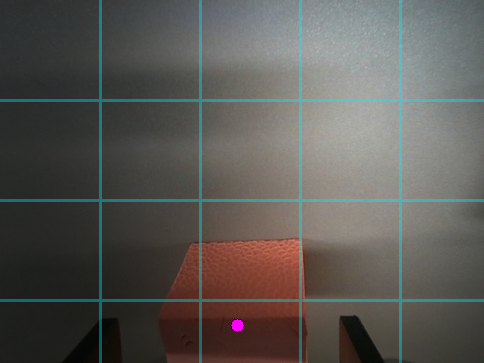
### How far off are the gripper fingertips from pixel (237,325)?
About 0.8 in straight-line.

